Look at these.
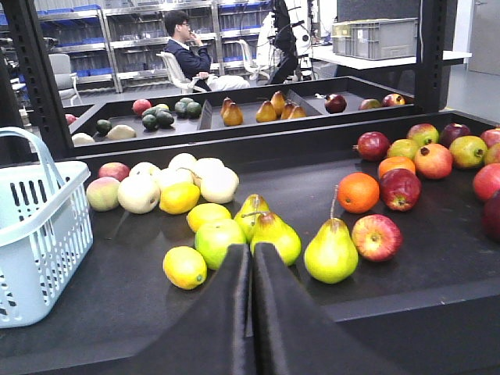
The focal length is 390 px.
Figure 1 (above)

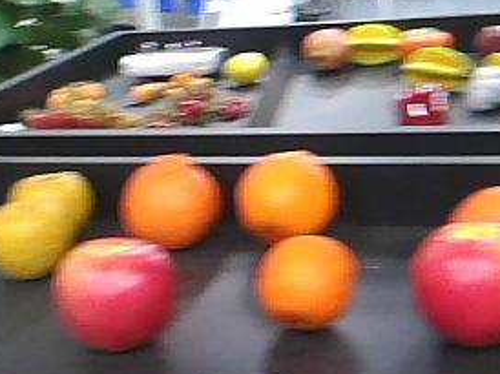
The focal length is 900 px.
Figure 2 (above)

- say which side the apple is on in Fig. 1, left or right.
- right
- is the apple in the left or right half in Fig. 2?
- left
